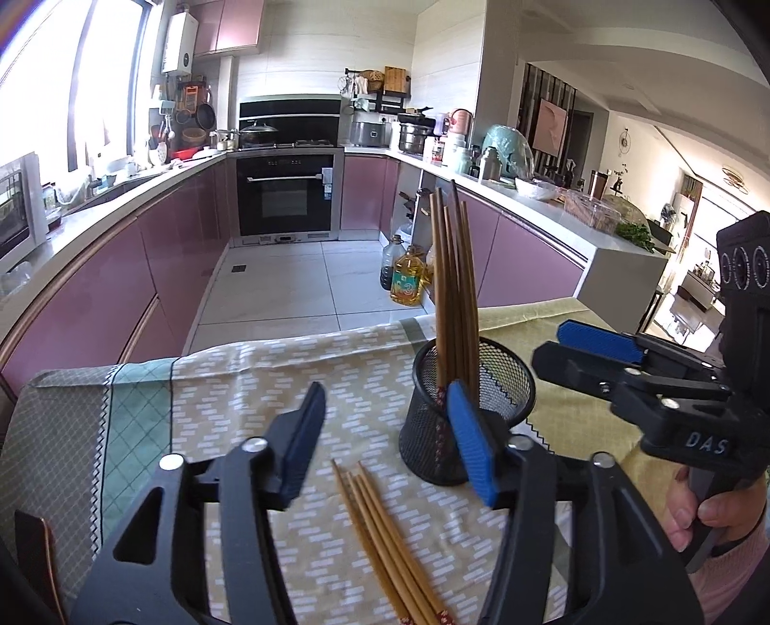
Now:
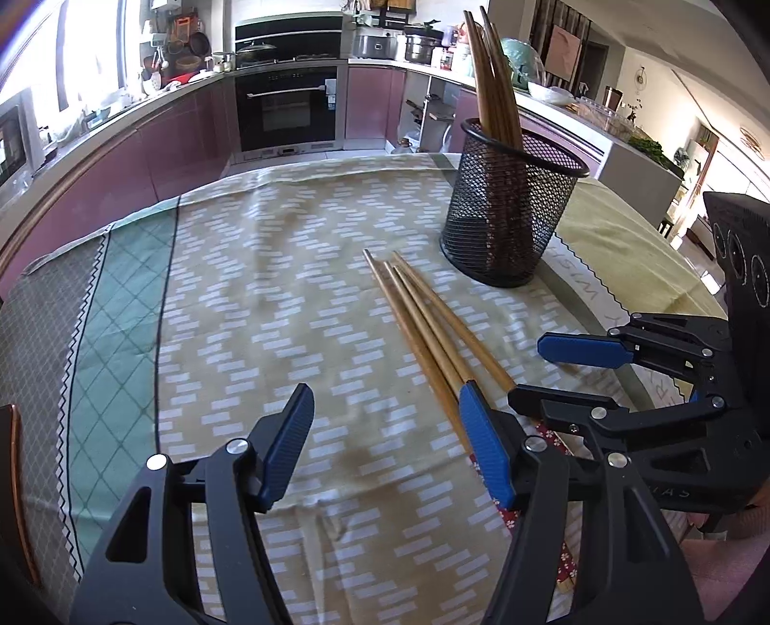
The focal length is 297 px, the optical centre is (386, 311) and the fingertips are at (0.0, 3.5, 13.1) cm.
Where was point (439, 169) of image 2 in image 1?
[409, 343]
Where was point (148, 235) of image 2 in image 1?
[147, 403]
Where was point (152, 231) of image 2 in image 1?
[150, 399]
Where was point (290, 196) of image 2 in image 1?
[269, 386]
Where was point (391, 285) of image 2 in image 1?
[351, 496]
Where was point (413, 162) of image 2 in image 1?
[385, 337]
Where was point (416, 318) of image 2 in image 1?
[368, 527]
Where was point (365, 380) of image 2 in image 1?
[329, 568]
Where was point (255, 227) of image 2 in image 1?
[239, 422]
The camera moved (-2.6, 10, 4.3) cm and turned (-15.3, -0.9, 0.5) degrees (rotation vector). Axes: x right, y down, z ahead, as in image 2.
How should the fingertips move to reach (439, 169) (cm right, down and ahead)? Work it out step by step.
Same point in image 1: (409, 343)
Lens distortion: too large to triangulate
Estimated depth: about 29.3 cm
Right of the camera: about 5.7 cm
Down from the camera: about -15.4 cm
From the fingertips = (right, down, depth) - fingertips = (5.7, -15.4, 29.3) - (0.0, 3.5, 13.1) = (5.7, -18.9, 16.2) cm
Would the fingertips close on that exact spot? no
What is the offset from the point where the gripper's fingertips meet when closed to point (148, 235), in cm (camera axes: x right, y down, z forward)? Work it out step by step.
Same point in image 1: (147, 403)
Lens distortion: too large to triangulate
Estimated depth: about 19.0 cm
Right of the camera: about -20.8 cm
Down from the camera: about -6.6 cm
From the fingertips = (right, down, depth) - fingertips = (-20.8, -6.6, 19.0) - (0.0, 3.5, 13.1) = (-20.8, -10.1, 5.9) cm
Would the fingertips close on that exact spot? no
